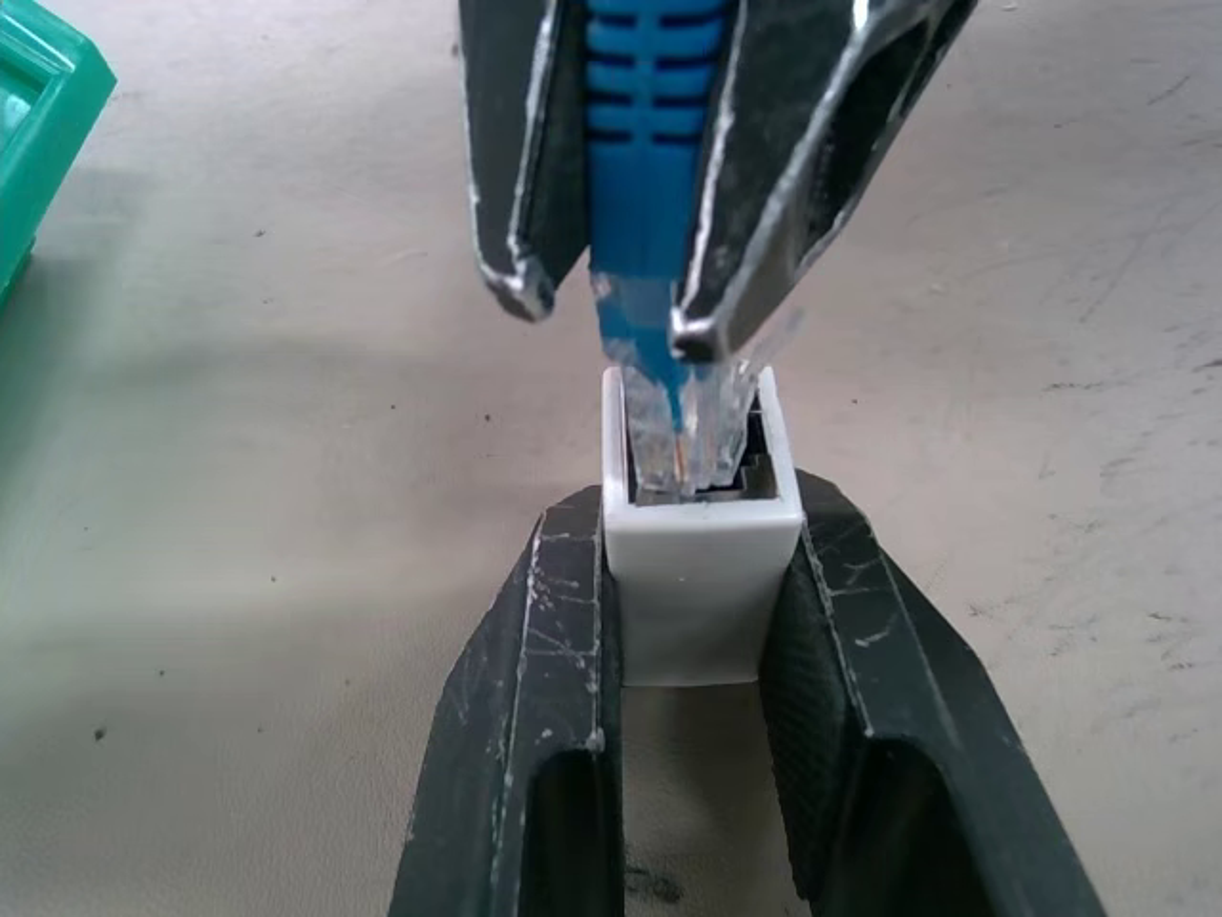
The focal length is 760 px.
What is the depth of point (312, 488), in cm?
10.5
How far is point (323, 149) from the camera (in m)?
0.15
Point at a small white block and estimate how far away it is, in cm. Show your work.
Location: (697, 568)
Edges: (604, 527), (800, 527)
Apparent size = 800 - 604 = 196 px
Real size ~ 1.8 cm
Depth = focal length * real size / apparent size = 760 * 1.8 / 196 = 7.0 cm
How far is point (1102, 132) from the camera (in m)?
0.14
